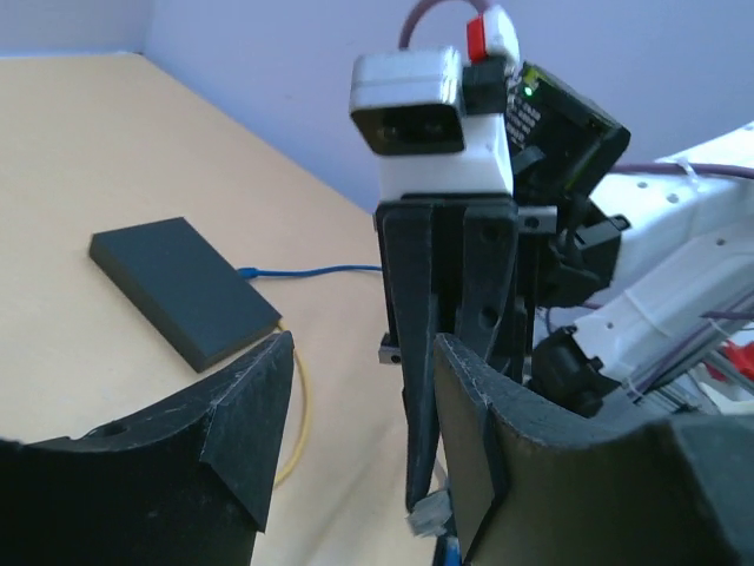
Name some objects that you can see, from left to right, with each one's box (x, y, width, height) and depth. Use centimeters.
1. black rectangular box: [90, 218, 190, 153]; 42.0 cm
2. blue cable: [238, 264, 144, 15]; 50.2 cm
3. yellow cable: [273, 321, 39, 167]; 38.0 cm

